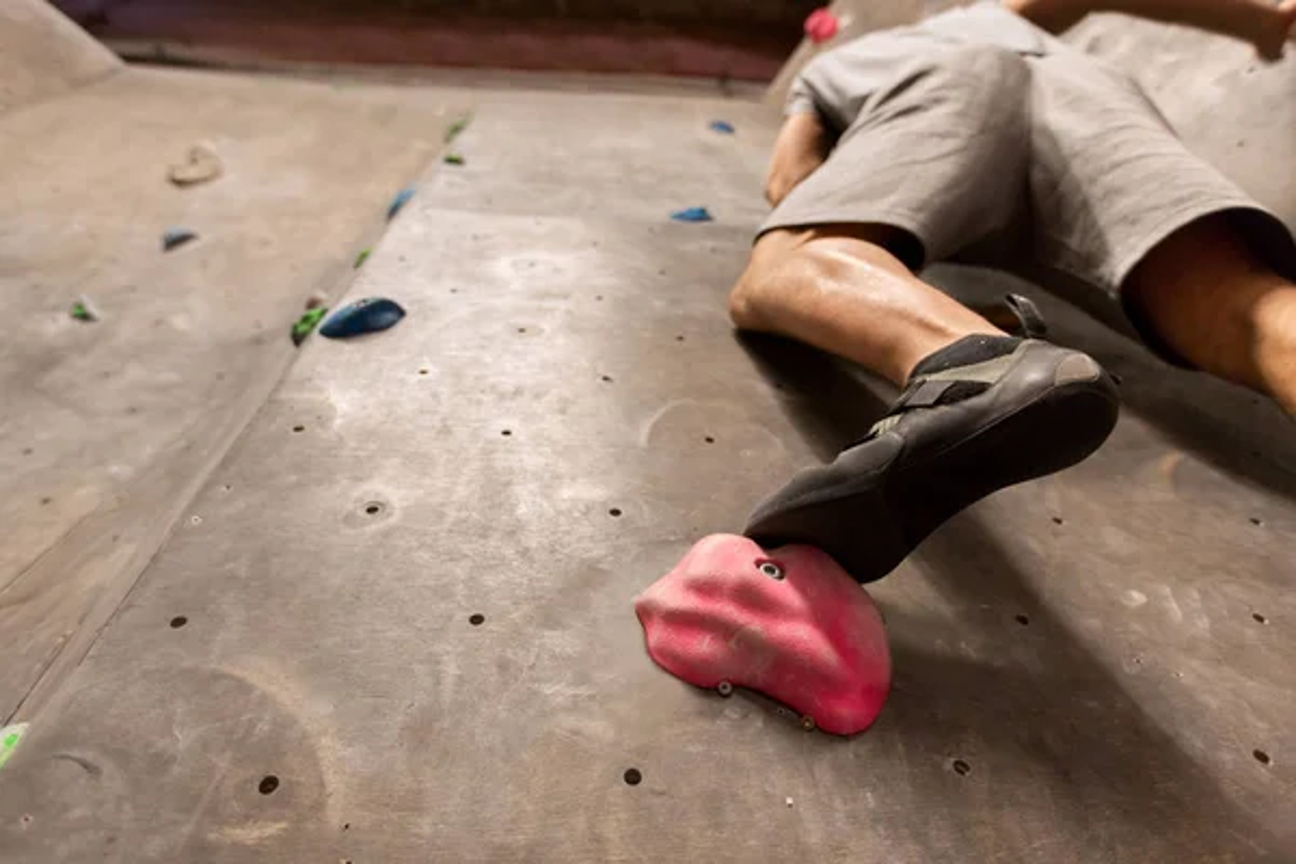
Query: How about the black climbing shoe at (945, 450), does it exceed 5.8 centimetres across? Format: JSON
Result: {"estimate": true}
